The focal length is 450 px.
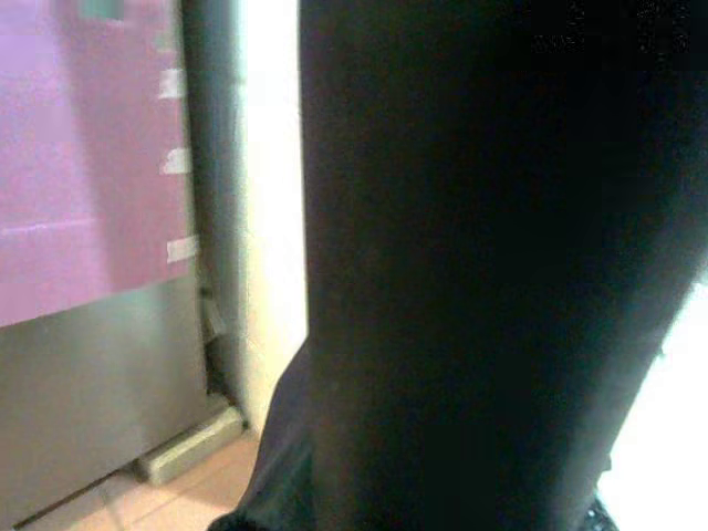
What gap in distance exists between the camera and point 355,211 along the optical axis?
0.066 m

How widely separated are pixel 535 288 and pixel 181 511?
2.889ft

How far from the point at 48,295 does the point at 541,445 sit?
0.605 meters

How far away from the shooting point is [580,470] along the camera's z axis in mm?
77

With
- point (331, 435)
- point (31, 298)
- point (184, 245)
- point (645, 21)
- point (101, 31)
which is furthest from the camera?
point (184, 245)

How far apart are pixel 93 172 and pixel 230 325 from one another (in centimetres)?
40.3

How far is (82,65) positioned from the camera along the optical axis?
453 mm

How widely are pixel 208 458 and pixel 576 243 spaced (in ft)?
3.038

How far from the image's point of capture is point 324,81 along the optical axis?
0.063 meters

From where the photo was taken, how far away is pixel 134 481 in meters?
0.798

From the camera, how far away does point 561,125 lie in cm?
5.7

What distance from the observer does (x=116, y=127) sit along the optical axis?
499mm

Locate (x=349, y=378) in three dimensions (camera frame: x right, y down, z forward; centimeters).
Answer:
(-0.1, 2.0, 7.6)

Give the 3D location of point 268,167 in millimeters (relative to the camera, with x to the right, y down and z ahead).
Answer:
(-120, -129, 622)

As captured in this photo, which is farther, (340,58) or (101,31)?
(101,31)

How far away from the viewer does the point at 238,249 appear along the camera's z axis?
75.6cm

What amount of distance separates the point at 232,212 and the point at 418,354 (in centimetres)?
70.0

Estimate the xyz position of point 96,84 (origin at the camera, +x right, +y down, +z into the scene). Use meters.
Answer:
(-0.270, -0.184, 0.468)

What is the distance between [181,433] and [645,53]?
898 mm

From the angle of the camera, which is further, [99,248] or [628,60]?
[99,248]

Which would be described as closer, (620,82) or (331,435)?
(620,82)

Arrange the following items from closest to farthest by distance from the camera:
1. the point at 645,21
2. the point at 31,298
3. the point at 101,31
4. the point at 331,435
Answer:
the point at 645,21 < the point at 331,435 < the point at 101,31 < the point at 31,298

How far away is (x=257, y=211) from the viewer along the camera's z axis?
677 millimetres
